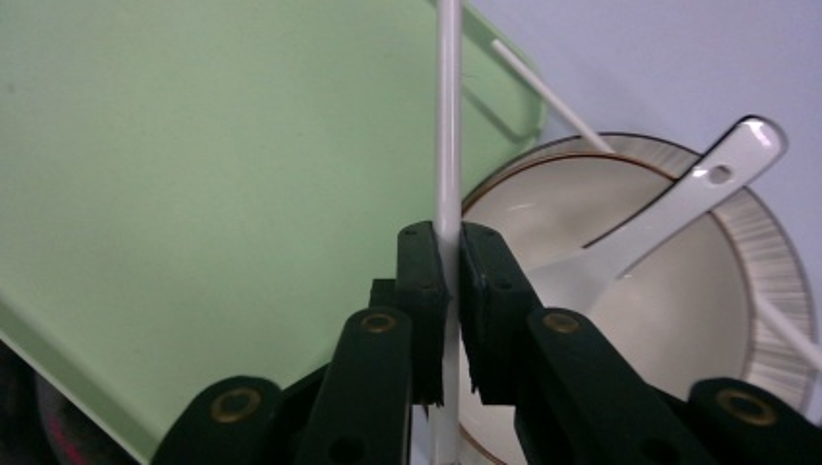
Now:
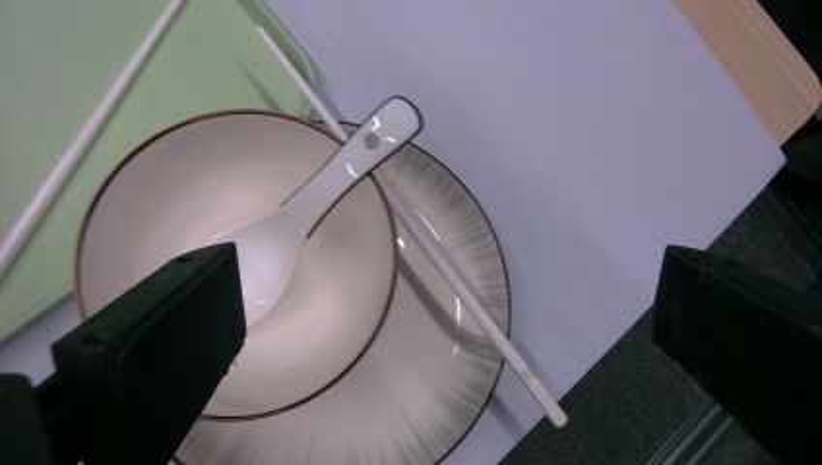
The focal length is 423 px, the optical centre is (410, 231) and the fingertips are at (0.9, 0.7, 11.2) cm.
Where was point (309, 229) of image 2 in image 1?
[621, 270]
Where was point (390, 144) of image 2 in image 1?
[745, 174]
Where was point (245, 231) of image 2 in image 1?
[536, 276]
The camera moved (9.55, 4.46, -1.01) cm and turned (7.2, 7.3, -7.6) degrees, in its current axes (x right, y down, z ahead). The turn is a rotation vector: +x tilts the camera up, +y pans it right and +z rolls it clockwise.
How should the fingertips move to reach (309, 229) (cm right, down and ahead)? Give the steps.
Same point in image 1: (621, 270)
Lens distortion: small
With the camera's turn undone = (621, 270) rotated by (-7.2, -7.3, 7.6) degrees = (551, 344)
Disparity in x = 551 - 309 = 242 px
Pixels from centre = 551 - 410 = 141 px
Depth = (focal length * move right - pixels from centre * move ahead) / disparity = (423 * 9.55 - 141 * (-1.01)) / 242 = (4039.65 - (-142.41)) / 242 = 4182.06 / 242 = 17.3 cm
Right of the camera = (x - centre x) * depth / focal length = (309 - 410) * 17.3 / 423 = -4.1 cm
Down from the camera = (y - centre y) * depth / focal length = (229 - 231) * 17.3 / 423 = -0.1 cm
From the fingertips = (right, down, depth) - fingertips = (-4.1, -0.1, 17.3) - (0.9, 0.7, 11.2) = (-5.0, -0.8, 6.1) cm
Between the fingers? no
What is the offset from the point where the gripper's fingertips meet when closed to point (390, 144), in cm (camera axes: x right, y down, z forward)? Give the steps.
Same point in image 1: (745, 174)
Lens distortion: small
With the camera's turn undone = (745, 174) rotated by (-7.2, -7.3, 7.6) degrees = (665, 267)
Disparity in x = 665 - 390 = 275 px
Pixels from centre = 665 - 410 = 255 px
Depth = (focal length * move right - pixels from centre * move ahead) / disparity = (423 * 9.55 - 255 * (-1.01)) / 275 = (4039.65 - (-257.55)) / 275 = 4297.2 / 275 = 15.6 cm
Right of the camera = (x - centre x) * depth / focal length = (390 - 410) * 15.6 / 423 = -0.7 cm
Down from the camera = (y - centre y) * depth / focal length = (144 - 231) * 15.6 / 423 = -3.2 cm
From the fingertips = (right, down, depth) - fingertips = (-0.7, -3.2, 15.6) - (0.9, 0.7, 11.2) = (-1.6, -3.9, 4.4) cm
Between the fingers? no
